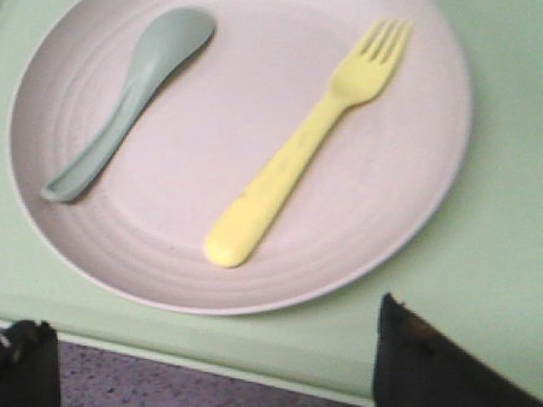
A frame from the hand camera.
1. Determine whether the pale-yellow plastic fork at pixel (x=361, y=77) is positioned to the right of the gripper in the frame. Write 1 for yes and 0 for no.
1
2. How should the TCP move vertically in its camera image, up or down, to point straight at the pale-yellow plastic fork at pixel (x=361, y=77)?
Up
